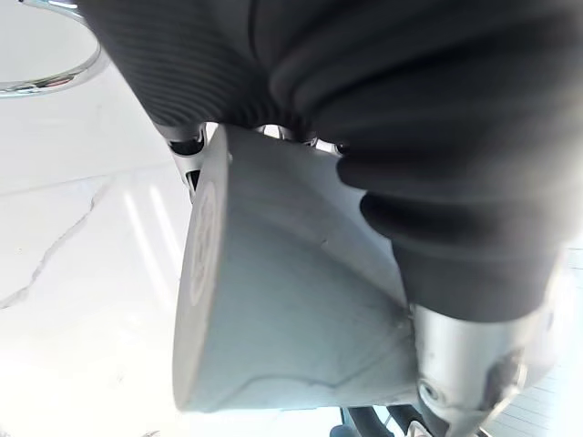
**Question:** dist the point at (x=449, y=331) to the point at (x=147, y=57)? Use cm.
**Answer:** 10.0

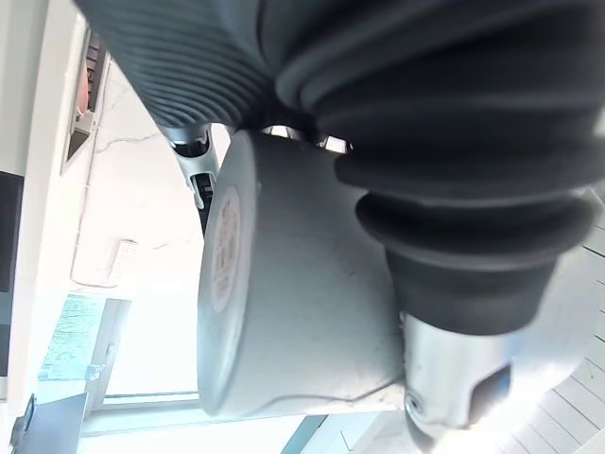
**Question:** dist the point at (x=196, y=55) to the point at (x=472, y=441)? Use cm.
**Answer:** 12.1

